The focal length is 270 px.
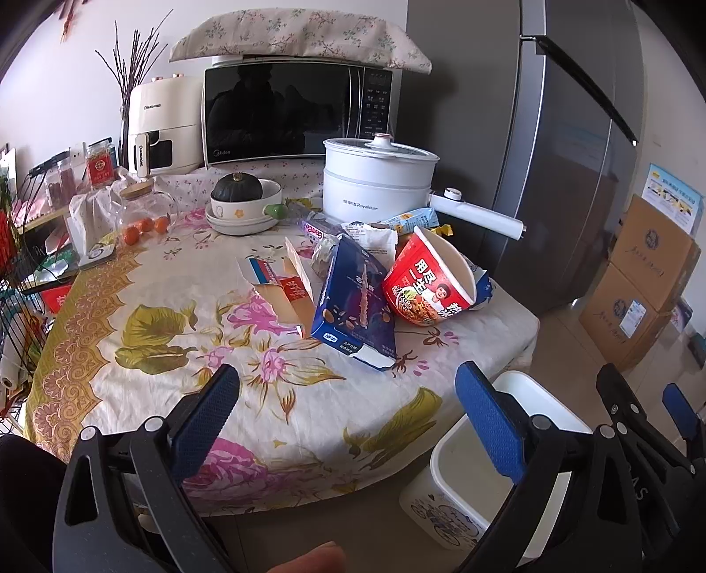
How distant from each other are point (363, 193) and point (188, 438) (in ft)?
1.499

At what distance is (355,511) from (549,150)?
2.640 ft

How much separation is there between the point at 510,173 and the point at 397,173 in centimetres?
26.8

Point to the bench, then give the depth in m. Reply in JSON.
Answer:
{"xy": [145, 353], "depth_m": 0.258}

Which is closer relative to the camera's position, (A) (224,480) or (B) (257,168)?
(A) (224,480)

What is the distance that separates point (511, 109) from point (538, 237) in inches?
12.55

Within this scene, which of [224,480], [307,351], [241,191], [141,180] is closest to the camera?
[224,480]

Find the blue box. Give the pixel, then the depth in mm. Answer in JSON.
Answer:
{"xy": [357, 304], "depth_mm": 290}

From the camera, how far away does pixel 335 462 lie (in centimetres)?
23.3

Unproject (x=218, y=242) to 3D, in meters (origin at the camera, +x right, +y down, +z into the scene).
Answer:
(-0.252, -0.097, 0.482)

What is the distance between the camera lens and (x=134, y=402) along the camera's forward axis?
0.206 m

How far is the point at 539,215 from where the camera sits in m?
0.497

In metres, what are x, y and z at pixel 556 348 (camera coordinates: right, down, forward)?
(0.727, 0.199, 0.724)

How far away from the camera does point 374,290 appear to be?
1.090ft

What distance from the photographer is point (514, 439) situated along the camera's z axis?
62 millimetres

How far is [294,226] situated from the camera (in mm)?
550

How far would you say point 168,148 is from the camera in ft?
1.718

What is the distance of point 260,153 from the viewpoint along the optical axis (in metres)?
0.565

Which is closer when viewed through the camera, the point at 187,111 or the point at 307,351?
the point at 307,351
